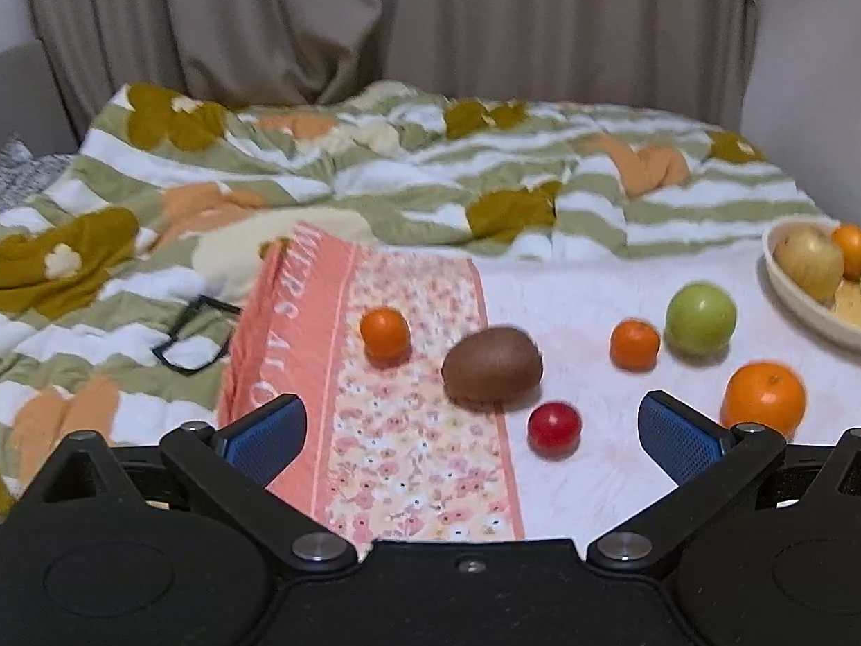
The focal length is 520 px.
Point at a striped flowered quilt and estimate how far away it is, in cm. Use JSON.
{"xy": [361, 158], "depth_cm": 96.3}
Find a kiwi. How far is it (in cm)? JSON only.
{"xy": [492, 364], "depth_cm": 31.6}
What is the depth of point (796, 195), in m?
0.947
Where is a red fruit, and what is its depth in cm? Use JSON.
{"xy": [553, 428], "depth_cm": 29.1}
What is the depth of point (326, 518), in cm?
25.9
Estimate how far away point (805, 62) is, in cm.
106.1
